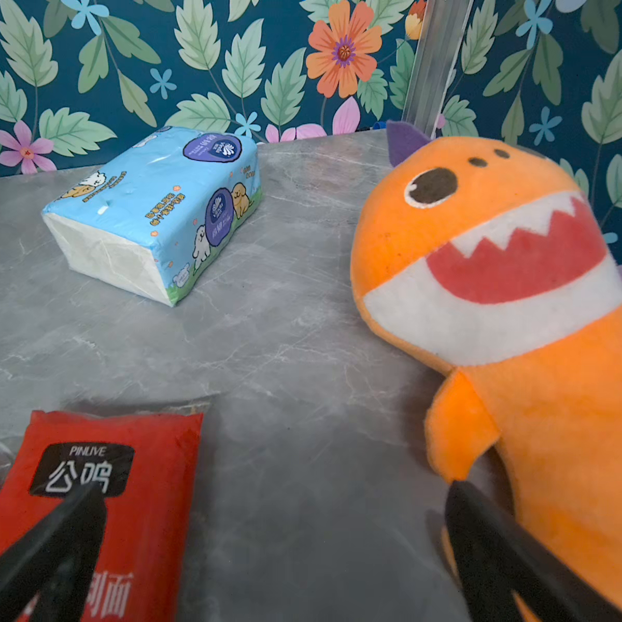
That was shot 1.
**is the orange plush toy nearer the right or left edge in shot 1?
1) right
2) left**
1)

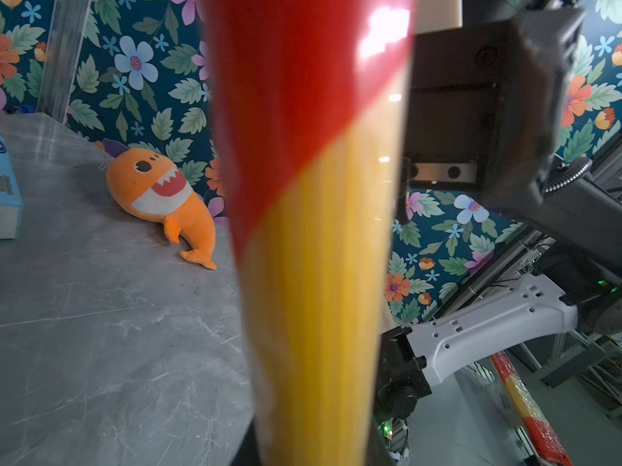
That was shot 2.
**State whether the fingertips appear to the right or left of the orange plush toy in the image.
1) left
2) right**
2)

